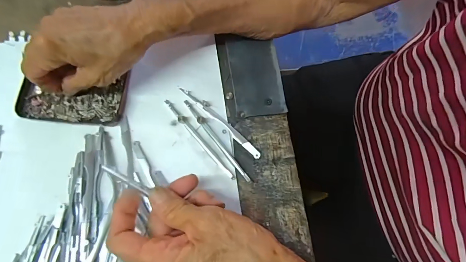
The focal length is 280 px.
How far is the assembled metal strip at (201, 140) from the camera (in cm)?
26.4
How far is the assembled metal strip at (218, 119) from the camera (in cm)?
27.1
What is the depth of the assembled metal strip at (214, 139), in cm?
26.4
